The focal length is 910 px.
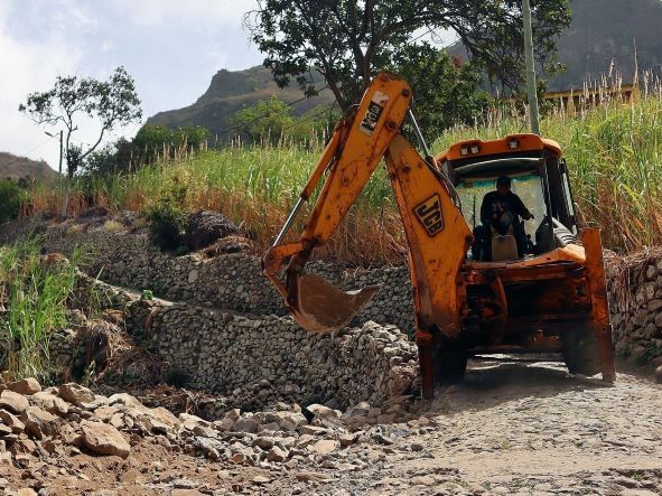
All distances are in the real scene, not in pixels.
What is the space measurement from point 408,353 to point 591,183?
13.5 feet

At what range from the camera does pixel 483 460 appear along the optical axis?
6071 millimetres

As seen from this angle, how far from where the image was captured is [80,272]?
1972cm

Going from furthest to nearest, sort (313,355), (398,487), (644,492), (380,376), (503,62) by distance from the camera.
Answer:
1. (503,62)
2. (313,355)
3. (380,376)
4. (398,487)
5. (644,492)

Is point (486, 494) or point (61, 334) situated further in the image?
point (61, 334)

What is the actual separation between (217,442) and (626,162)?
719 cm

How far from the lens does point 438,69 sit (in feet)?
66.9

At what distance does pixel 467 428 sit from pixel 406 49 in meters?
14.4

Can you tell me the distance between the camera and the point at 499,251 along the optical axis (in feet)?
28.6

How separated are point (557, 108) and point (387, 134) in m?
11.1

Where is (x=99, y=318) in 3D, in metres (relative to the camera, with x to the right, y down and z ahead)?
(-4.48, 1.36, 17.72)

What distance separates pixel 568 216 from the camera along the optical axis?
930cm

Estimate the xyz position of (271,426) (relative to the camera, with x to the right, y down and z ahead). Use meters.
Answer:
(-0.54, 1.61, 8.23)

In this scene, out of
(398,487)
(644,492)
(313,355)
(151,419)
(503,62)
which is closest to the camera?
(644,492)

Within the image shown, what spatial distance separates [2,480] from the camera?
5582mm

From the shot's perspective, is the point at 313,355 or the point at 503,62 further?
the point at 503,62

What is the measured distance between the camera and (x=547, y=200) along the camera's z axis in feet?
29.8

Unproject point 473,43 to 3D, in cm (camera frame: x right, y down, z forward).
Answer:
(324, -466, 2049)

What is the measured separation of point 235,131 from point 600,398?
2423 centimetres

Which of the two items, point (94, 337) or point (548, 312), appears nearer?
point (548, 312)

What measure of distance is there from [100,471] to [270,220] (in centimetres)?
1239

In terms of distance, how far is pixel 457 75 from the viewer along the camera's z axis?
20.8 metres

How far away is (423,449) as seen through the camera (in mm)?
6871
